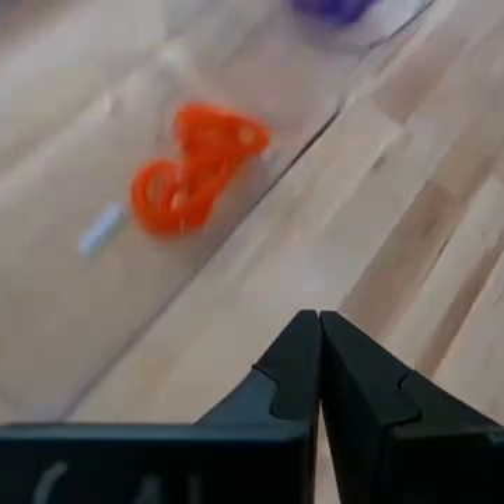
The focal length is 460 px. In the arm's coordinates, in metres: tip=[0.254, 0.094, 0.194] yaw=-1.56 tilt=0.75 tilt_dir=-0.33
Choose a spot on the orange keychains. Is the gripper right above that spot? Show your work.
Orange keychains: at (196, 165)
Spot straight below the gripper: (207, 388)
Gap right in the image ≈ -0.019 m
Gap up in the image ≈ 0.145 m
Image right, in the arm's axes = (cos(yaw), sin(yaw)) = (cos(-1.56), sin(-1.56)) = (0.011, -1.000)
Image up, in the arm's axes = (-sin(yaw), cos(yaw)) = (1.000, 0.011)
Move = gap right × image right + gap up × image up = -0.019 × (0.011, -1.000) + 0.145 × (1.000, 0.011) = (0.145, 0.021) m
Goal = tip + move = (0.254, 0.094) + (0.145, 0.021) = (0.399, 0.115) m
Length of the move = √(0.145² + 0.021²) = 0.147 m
Lined up (within 0.02 m)? 0.147 ≥ 0.02, so no
